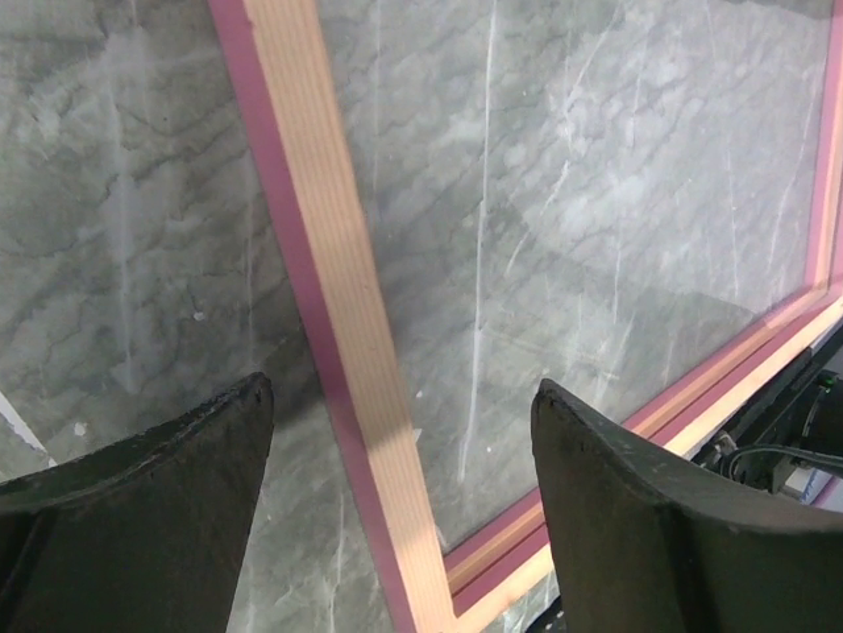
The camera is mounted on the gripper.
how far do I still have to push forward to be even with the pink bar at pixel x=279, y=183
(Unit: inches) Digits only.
1.0
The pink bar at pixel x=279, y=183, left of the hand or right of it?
left
